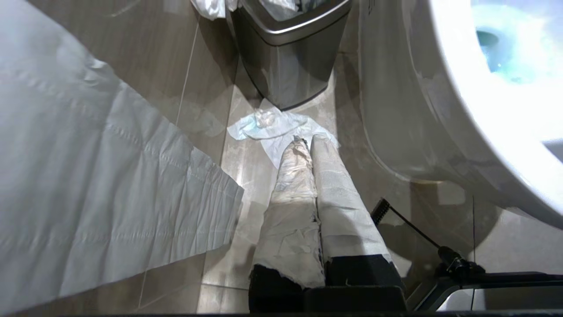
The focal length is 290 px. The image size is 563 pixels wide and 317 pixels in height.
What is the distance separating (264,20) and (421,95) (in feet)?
0.894

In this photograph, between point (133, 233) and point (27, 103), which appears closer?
point (27, 103)

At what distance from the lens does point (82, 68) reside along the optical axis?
12.4cm

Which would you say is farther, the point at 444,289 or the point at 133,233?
the point at 444,289

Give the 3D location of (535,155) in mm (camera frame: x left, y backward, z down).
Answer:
(-245, -276, -6)

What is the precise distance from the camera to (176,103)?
44.4 cm

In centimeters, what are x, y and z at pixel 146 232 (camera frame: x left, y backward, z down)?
(9.4, -19.6, 4.9)

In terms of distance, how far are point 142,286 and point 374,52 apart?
2.106 feet

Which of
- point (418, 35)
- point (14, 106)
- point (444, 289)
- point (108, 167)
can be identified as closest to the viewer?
point (14, 106)

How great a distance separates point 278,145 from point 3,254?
647 millimetres

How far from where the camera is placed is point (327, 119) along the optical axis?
2.484 feet

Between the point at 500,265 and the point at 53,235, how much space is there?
86.9 centimetres

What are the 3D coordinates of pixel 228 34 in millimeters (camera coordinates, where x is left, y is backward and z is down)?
(129, -670, -299)

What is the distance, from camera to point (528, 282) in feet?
1.402

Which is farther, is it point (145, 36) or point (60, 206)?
point (145, 36)

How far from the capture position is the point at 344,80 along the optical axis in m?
0.782

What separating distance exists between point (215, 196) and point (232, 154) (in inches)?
15.00

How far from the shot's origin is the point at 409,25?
1.225 feet

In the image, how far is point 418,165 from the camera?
62.5 centimetres

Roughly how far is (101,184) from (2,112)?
5.8 centimetres

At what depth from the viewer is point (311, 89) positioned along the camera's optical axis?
0.703m

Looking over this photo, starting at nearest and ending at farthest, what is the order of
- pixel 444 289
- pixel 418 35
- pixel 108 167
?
pixel 108 167
pixel 418 35
pixel 444 289

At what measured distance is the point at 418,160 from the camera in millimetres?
602
